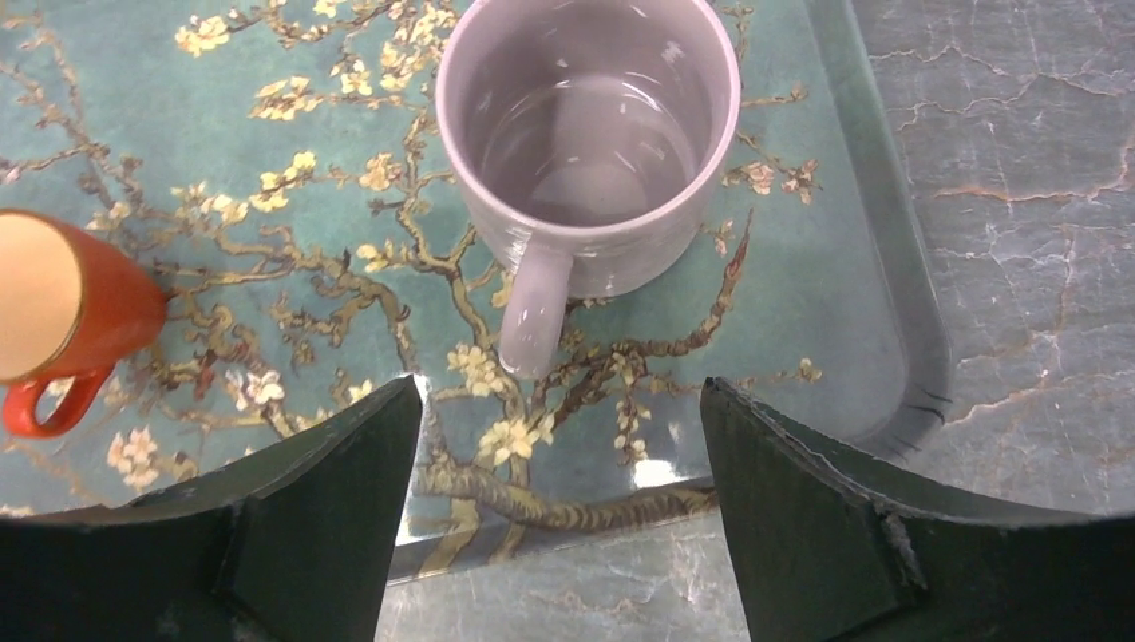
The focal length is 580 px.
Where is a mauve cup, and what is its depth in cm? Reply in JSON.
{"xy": [589, 86], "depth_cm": 25.5}
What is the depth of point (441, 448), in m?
0.25
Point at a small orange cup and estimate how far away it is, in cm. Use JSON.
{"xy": [80, 297], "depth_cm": 20.6}
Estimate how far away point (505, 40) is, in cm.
19.8
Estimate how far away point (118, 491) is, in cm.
25.7
